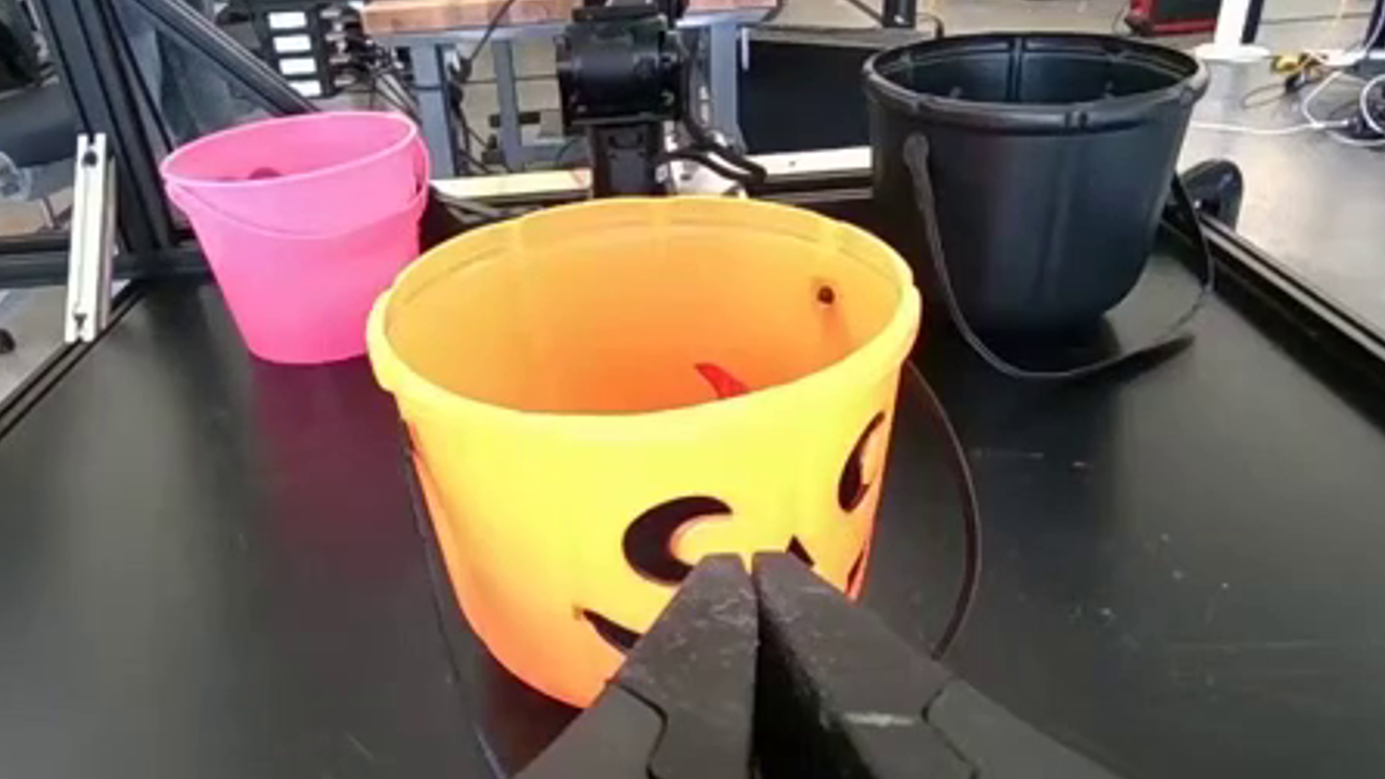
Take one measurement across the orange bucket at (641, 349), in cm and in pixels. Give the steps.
Actual size ≈ 15.6 cm
Edge pixels: (429, 503), (917, 325)
Apparent size = sqrt((917 - 429)^2 + (503 - 325)^2) = 519 px
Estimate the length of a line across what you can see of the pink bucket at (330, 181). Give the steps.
Actual size ≈ 15.4 cm
Edge pixels: (163, 173), (426, 173)
Apparent size = 426 - 163 = 263 px
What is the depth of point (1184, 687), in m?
0.339
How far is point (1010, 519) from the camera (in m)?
0.425
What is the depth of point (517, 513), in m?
0.288
